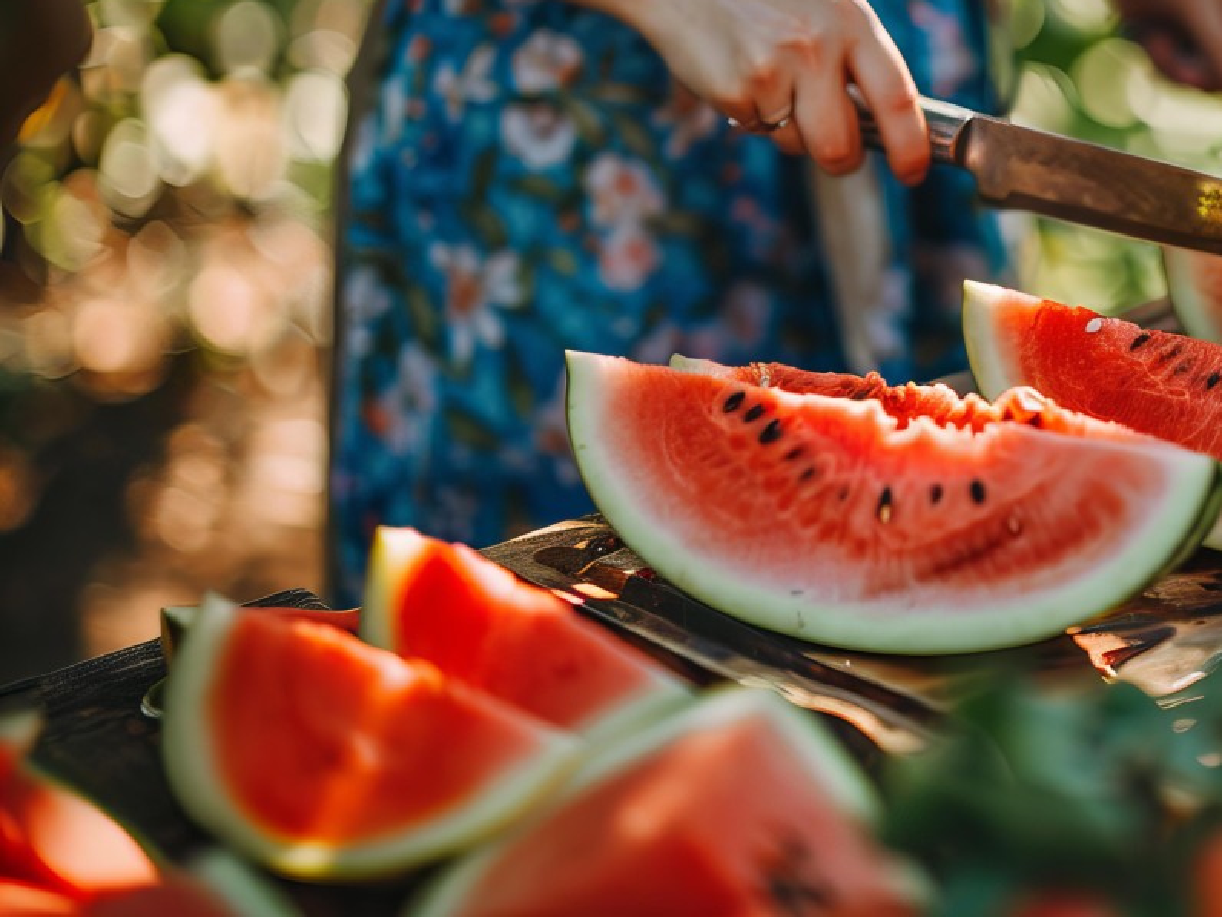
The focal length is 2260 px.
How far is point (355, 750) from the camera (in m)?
0.65
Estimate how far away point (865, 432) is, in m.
0.80
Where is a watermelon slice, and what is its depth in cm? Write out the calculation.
Pixel: (878, 509)
Endpoints: (582, 466), (1190, 546)
Apparent span = √((1190 - 582)² + (546 - 466)²) = 613 px
Actual span ≈ 20.7 cm
Depth = focal length × actual span / apparent span = 2260 × 20.7 / 613 = 76.3 cm
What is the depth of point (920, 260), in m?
1.08
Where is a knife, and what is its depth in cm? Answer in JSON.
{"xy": [1147, 197], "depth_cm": 85.3}
